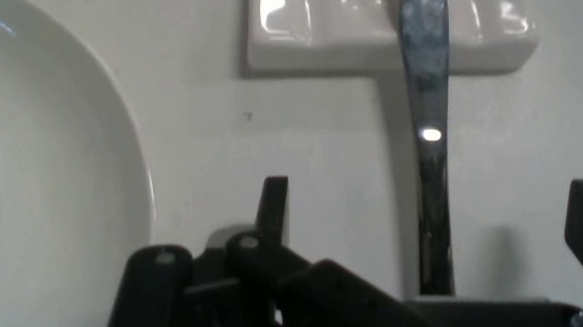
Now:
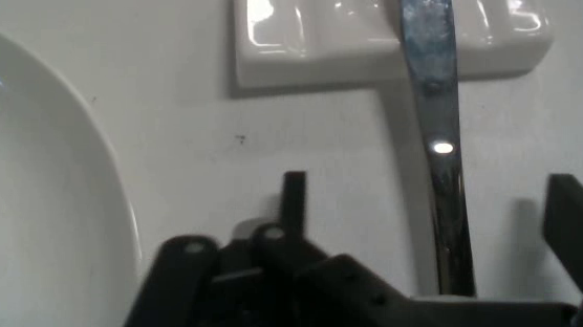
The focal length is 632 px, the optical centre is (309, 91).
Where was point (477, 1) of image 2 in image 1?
[471, 2]
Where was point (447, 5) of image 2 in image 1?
[443, 5]
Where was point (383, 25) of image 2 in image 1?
[384, 20]
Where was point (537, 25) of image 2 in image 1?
[524, 28]
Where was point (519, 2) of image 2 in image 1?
[510, 6]
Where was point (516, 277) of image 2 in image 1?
[490, 255]
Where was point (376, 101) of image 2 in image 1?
[374, 88]
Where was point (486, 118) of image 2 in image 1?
[473, 111]
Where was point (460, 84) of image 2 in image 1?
[451, 78]
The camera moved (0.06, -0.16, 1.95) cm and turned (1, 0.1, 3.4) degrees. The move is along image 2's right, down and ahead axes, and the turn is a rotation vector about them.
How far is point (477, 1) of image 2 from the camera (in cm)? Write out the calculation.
Same point in image 1: (471, 2)
Lens distortion: small
With the camera's turn undone = (471, 2) rotated by (-1, -0.1, -3.4) degrees = (464, 4)
Parallax in x = 464 - 477 = -13 px
Pixels from centre = 464 - 309 = 155 px
Depth = (focal length * move right - pixels from centre * move ahead) / parallax = (632 * 0.06 - 155 * 1.95) / (-13) = (37.92 - 302.25) / (-13) = -264.33 / (-13) = 20.3 cm
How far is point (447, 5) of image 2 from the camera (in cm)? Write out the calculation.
Same point in image 1: (443, 5)
Lens distortion: small
With the camera's turn undone = (443, 5) rotated by (-1, -0.1, -3.4) degrees = (437, 8)
Parallax in x = 437 - 447 = -10 px
Pixels from centre = 437 - 309 = 128 px
Depth = (focal length * move right - pixels from centre * move ahead) / parallax = (632 * 0.06 - 128 * 1.95) / (-10) = (37.92 - 249.6) / (-10) = -211.68 / (-10) = 21.2 cm
